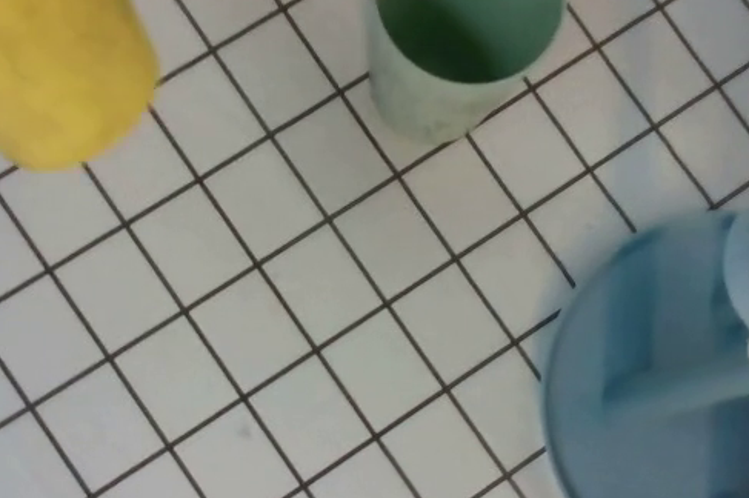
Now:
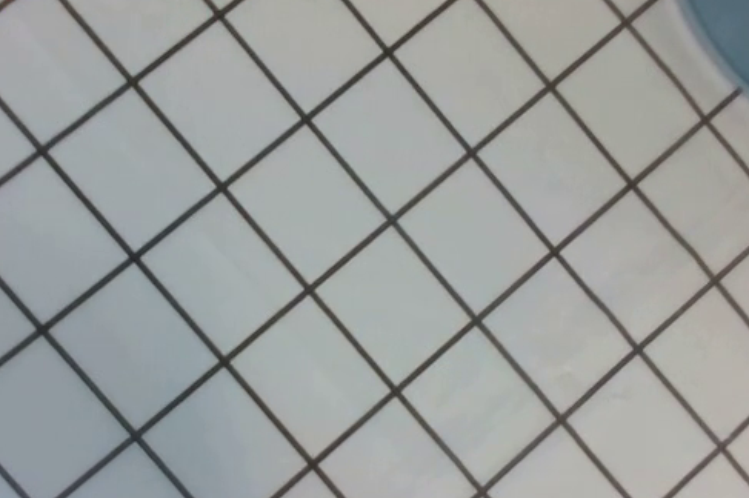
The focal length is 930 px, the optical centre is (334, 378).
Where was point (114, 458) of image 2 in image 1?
out of view
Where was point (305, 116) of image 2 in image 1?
out of view
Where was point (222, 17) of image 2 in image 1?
[171, 449]
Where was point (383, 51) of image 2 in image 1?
[300, 484]
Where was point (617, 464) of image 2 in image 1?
out of view
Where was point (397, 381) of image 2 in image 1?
out of view
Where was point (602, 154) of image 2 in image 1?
out of view
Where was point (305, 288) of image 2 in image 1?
out of view
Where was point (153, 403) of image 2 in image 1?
out of view
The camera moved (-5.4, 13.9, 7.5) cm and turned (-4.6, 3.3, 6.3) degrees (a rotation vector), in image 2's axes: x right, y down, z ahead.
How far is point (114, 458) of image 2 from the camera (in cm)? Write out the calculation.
Match in image 1: out of view, so can't triangulate
Estimated depth ≈ 32.6 cm
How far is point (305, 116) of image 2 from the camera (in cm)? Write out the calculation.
Match in image 1: out of view, so can't triangulate
Estimated depth ≈ 34.3 cm
